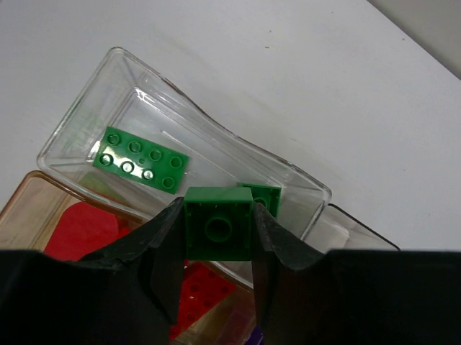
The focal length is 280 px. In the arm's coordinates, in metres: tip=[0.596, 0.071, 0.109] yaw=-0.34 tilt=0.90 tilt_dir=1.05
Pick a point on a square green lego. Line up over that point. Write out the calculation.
Square green lego: pixel (218, 215)
Going straight down, the gripper lands at: (219, 206)
Gap right in the image: about -0.005 m
Gap up in the image: about -0.002 m
Image right, in the arm's axes = (cos(yaw), sin(yaw)) = (cos(-0.34), sin(-0.34)) = (0.943, -0.333)
Image up, in the arm's axes = (-sin(yaw), cos(yaw)) = (0.333, 0.943)
Move = gap right * image right + gap up * image up = -0.005 * (0.943, -0.333) + (-0.002) * (0.333, 0.943) = (-0.005, 0.000) m
Goal = tip + move = (0.596, 0.071) + (-0.005, 0.000) = (0.591, 0.071) m
Distance to move = sqrt((-0.005)^2 + 0.000^2) = 0.005 m
Already lined up (within 0.02 m)? 0.005 < 0.02, so yes
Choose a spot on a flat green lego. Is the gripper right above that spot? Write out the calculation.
Flat green lego: pixel (140, 159)
Going straight down, the gripper lands at: (219, 206)
Gap right in the image: about -0.046 m
Gap up in the image: about 0.028 m
Image right, in the arm's axes = (cos(yaw), sin(yaw)) = (cos(-0.34), sin(-0.34)) = (0.943, -0.333)
Image up, in the arm's axes = (-sin(yaw), cos(yaw)) = (0.333, 0.943)
Move = gap right * image right + gap up * image up = -0.046 * (0.943, -0.333) + 0.028 * (0.333, 0.943) = (-0.034, 0.042) m
Goal = tip + move = (0.596, 0.071) + (-0.034, 0.042) = (0.562, 0.113) m
Distance to move = sqrt((-0.034)^2 + 0.042^2) = 0.054 m
Lined up (within 0.02 m)? 0.054 >= 0.02, so no
